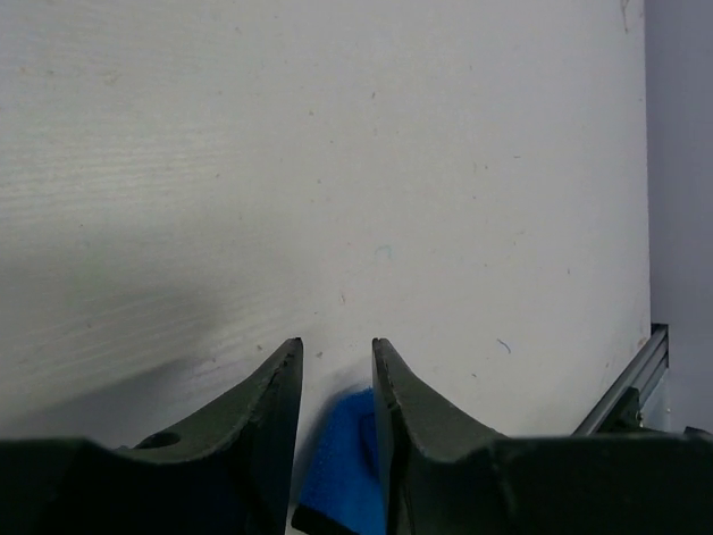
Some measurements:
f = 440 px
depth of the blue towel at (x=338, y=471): 0.202 m
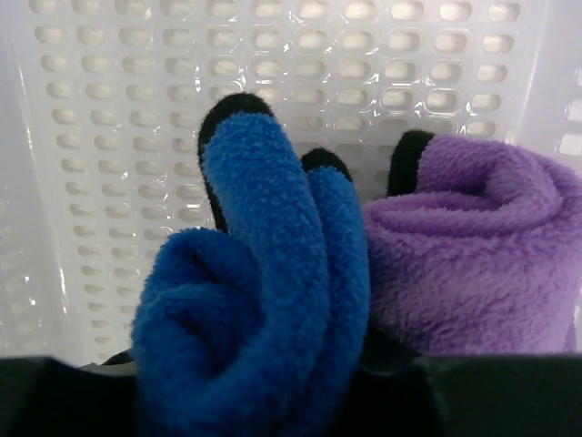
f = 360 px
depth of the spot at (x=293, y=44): 0.123 m
